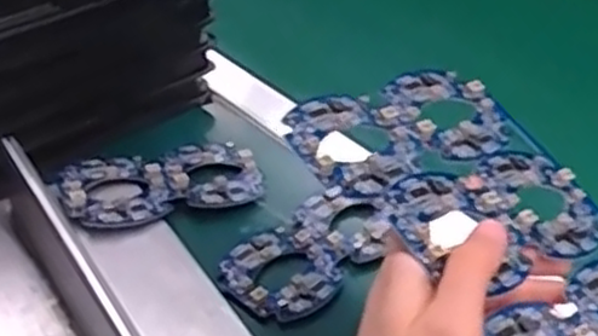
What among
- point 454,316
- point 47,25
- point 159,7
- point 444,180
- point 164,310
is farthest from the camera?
point 159,7

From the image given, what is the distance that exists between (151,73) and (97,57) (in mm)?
53

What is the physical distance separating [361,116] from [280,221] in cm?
12.7

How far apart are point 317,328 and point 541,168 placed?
0.485 feet

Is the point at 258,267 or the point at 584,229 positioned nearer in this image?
the point at 584,229

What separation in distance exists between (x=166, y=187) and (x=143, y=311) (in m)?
0.10

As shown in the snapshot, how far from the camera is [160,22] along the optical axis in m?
0.56

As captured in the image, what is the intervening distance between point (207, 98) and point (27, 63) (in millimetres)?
158

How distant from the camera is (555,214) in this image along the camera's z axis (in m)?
0.39

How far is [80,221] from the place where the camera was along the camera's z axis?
0.49 metres

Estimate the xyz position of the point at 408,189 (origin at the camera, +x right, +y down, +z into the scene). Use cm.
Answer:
(4.9, 0.9, 36.7)

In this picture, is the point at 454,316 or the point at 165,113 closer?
the point at 454,316

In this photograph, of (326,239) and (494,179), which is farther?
(326,239)

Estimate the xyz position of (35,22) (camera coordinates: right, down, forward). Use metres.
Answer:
(-0.153, -0.085, 0.488)

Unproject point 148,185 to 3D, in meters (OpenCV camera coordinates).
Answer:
(-0.094, 0.011, 0.522)

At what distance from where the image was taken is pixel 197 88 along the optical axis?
24.18 inches

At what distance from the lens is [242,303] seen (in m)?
0.46

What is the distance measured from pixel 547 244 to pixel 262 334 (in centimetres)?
16.3

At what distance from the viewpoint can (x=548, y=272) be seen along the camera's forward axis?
377 millimetres

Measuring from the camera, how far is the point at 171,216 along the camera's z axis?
505mm

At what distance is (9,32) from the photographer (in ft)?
1.57

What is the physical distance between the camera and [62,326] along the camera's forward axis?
43.7 cm

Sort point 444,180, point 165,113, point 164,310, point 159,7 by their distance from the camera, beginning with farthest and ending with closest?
point 165,113
point 159,7
point 164,310
point 444,180
